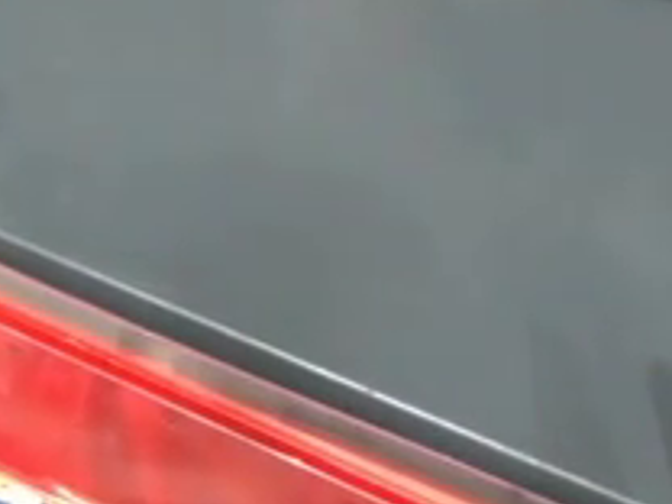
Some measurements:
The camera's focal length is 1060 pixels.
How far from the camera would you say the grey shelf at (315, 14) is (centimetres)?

Around 23.8 centimetres.

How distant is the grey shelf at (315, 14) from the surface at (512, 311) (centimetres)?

Around 8.8 centimetres.

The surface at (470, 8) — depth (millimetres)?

Around 242 millimetres.

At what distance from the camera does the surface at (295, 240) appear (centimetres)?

Around 19.7 centimetres.

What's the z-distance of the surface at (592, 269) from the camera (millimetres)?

Around 196 millimetres.

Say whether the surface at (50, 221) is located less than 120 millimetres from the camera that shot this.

No.

